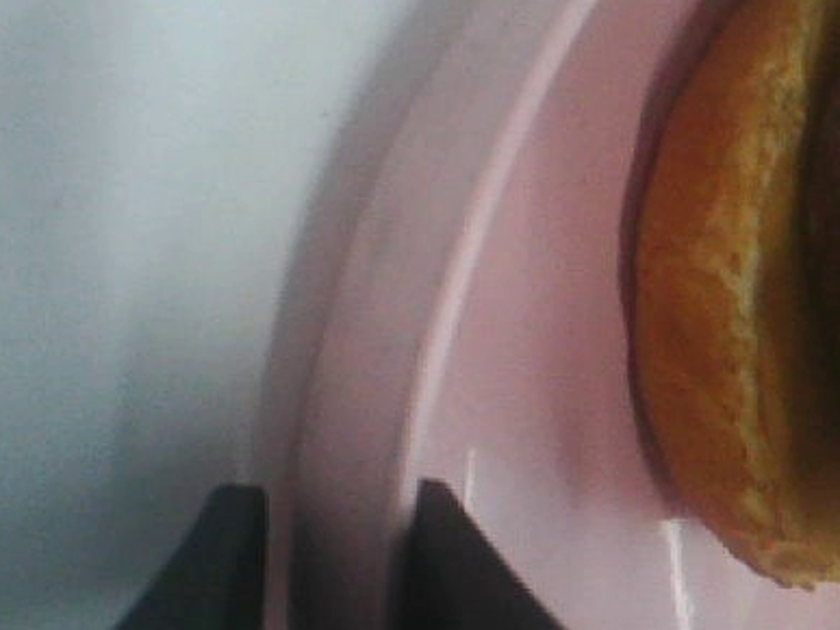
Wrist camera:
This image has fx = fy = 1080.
[INFO] fingertips → the pink plate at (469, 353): 4.1 centimetres.
[INFO] lateral move to align with the burger: Right by 7.3 centimetres.
[INFO] vertical aim offset for the burger, gripper frame: Up by 1.1 centimetres.
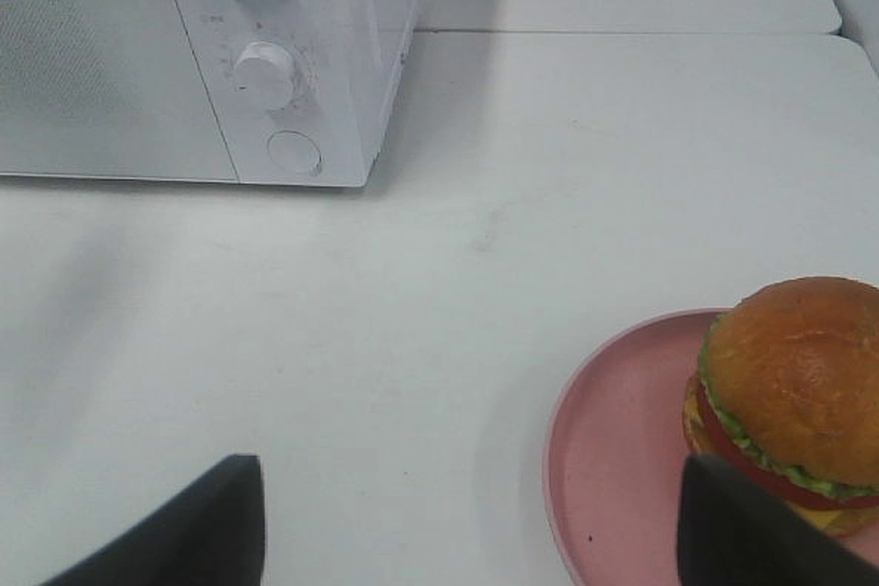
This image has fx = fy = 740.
[INFO] fingertips → the pink plate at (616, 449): 28.8 centimetres.
[INFO] lateral move to align with the round control at (268, 74): Left by 11.5 centimetres.
[INFO] vertical aim offset for the round control at (268, 74), gripper frame: Up by 4.8 centimetres.
